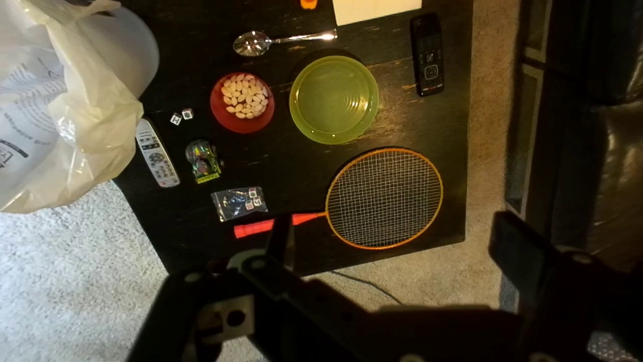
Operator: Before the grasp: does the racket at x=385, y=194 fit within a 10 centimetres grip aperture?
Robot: nope
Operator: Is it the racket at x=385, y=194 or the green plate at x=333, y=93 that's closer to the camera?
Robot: the green plate
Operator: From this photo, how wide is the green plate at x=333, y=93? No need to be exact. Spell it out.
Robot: nineteen centimetres
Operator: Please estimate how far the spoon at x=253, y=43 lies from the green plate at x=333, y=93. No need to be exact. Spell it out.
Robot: nineteen centimetres
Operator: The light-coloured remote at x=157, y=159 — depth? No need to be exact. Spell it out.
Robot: seventy-nine centimetres
